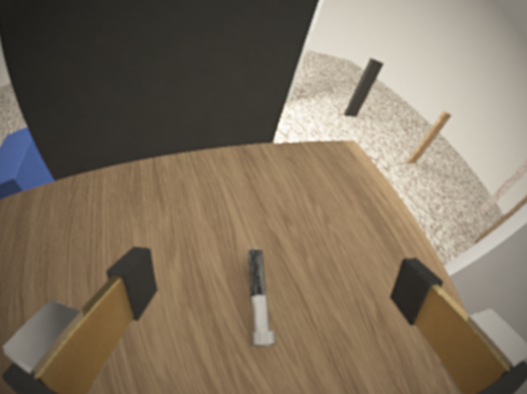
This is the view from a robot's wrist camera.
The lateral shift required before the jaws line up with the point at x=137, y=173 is 17.0 cm to the left.
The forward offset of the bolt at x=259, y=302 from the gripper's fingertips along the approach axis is 8.0 cm.
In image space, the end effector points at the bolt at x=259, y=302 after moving down.
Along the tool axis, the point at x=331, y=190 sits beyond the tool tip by 23.6 cm.
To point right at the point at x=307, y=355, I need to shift 3.5 cm to the right and 12.9 cm down.
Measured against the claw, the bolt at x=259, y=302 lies left.
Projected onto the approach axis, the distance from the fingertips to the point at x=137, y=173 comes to 18.9 cm.
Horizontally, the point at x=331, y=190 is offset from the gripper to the right.
